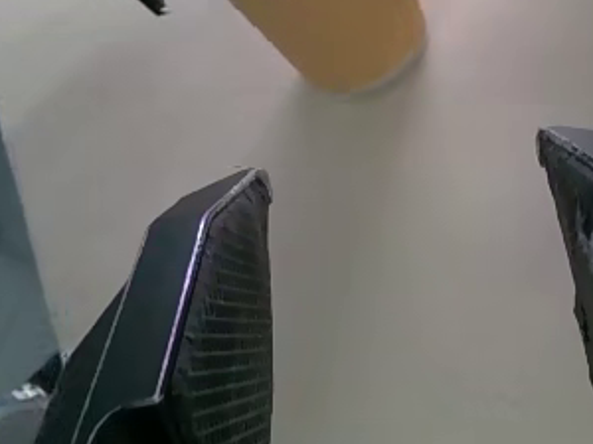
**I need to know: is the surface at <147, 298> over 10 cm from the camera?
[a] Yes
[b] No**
[b]

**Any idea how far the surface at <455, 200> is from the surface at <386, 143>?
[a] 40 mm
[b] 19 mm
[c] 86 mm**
[a]

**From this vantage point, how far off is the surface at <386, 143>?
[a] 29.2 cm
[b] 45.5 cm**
[a]

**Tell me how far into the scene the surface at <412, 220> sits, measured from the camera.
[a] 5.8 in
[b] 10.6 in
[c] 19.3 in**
[b]

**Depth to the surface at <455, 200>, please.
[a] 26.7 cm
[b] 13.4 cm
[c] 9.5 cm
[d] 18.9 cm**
[a]

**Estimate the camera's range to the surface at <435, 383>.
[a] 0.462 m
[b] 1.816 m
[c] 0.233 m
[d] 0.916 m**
[c]

